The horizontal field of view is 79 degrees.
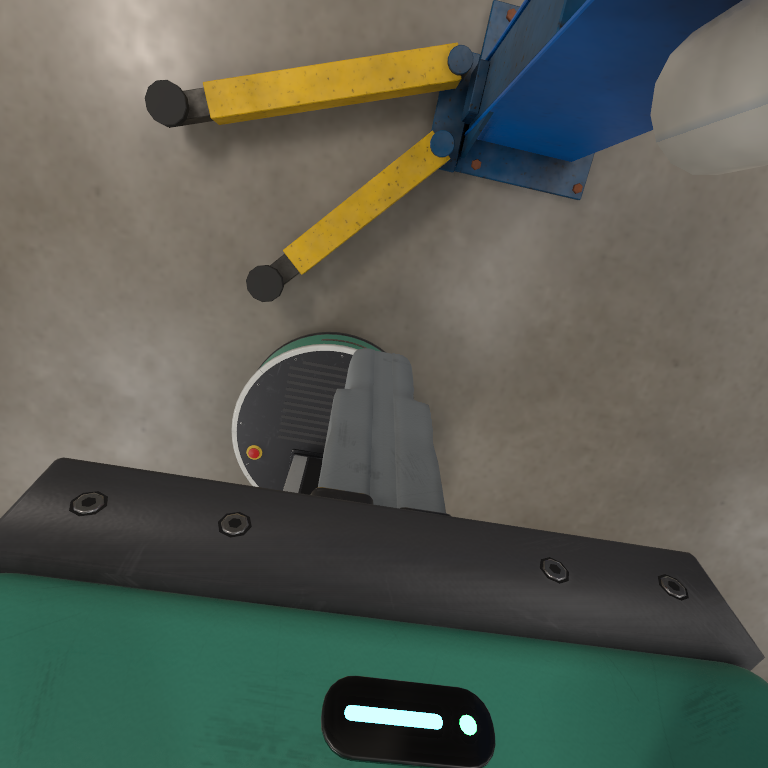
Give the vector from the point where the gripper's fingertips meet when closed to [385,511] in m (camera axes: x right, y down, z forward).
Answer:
(0.003, 0.024, -0.087)

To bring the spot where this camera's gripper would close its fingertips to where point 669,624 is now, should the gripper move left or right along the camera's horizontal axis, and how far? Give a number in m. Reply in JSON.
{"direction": "right", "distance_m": 0.045}

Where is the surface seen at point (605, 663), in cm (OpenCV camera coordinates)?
(2.9, 3.7, 6.2)

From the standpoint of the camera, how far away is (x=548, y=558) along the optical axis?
7.6cm

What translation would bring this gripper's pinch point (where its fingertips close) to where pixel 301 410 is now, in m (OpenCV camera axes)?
(-0.244, 0.082, 1.224)

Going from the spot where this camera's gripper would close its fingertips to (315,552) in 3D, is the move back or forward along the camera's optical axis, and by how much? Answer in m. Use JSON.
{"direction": "back", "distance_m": 0.097}

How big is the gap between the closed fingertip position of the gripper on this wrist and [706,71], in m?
0.60

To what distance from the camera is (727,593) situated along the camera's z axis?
6.542ft

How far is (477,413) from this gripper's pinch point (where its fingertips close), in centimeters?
158.4

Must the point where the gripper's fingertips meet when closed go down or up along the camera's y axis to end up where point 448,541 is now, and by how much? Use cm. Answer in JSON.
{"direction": "down", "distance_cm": 2.8}

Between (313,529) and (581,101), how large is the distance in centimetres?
117.2

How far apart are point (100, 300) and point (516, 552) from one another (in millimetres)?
1770

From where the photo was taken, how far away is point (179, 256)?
1506 millimetres

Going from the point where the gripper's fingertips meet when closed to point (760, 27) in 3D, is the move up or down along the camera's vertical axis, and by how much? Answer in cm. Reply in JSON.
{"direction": "up", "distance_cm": 33.2}

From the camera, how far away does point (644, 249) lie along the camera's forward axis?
5.127ft

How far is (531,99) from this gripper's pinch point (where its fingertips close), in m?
1.11

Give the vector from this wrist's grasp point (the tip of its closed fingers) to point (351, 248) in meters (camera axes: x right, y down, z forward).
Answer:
(-0.104, -0.440, 1.357)

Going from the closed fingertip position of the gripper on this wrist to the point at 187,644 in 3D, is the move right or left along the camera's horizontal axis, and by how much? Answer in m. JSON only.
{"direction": "left", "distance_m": 0.020}

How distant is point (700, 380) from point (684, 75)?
1.46 m

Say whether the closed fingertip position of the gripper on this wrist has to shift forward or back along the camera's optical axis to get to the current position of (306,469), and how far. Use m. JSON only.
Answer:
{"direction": "forward", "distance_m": 1.171}
